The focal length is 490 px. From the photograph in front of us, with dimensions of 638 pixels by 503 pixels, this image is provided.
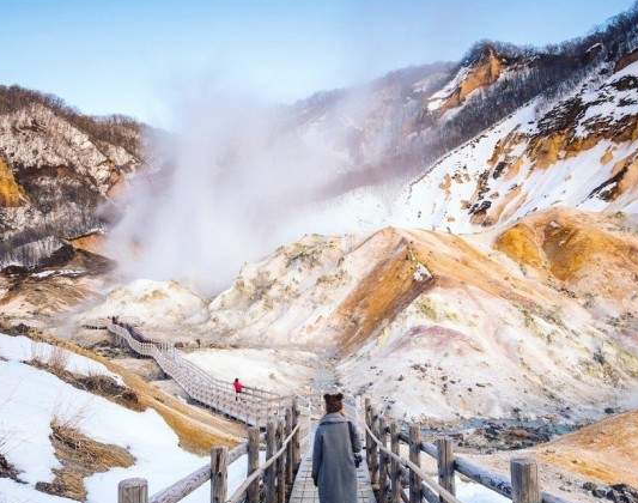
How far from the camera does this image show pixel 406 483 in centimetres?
761

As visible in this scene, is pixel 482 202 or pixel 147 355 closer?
pixel 147 355

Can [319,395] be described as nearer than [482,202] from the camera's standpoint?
Yes

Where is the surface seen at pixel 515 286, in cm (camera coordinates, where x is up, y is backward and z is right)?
(-297, -3980, 1608)

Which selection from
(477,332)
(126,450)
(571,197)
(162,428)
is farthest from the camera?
(571,197)

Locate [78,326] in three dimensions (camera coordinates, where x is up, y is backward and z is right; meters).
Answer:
(-8.04, -51.82, -25.47)

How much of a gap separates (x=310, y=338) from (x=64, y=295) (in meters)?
50.0

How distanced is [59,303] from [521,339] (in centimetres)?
6443

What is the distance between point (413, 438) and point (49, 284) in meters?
82.8

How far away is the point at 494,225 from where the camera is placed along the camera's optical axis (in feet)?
226

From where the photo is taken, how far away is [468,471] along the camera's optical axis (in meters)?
3.80

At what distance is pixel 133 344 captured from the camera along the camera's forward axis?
36.9 metres

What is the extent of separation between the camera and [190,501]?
6635 mm

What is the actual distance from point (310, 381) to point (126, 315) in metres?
39.9

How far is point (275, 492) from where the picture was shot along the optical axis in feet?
23.7

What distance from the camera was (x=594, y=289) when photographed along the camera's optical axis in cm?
4182

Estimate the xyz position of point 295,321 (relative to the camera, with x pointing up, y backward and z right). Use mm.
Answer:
(-6574, -45067, -2197)

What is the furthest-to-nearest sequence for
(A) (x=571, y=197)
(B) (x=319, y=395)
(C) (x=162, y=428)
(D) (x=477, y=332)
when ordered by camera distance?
(A) (x=571, y=197) > (D) (x=477, y=332) > (B) (x=319, y=395) > (C) (x=162, y=428)

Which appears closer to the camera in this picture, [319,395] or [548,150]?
[319,395]

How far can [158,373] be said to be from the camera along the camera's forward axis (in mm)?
29854

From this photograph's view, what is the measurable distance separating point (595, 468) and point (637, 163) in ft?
197

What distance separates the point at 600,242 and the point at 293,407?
44196 mm

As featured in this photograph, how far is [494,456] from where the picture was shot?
13359 mm
